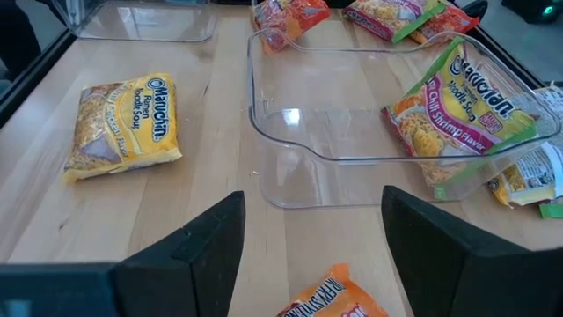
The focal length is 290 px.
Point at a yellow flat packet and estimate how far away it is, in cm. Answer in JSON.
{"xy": [123, 128], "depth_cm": 28.9}
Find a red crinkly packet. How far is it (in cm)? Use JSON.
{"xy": [322, 299], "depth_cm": 19.8}
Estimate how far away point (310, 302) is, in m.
0.198
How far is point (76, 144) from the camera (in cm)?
28.3
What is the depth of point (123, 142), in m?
0.281
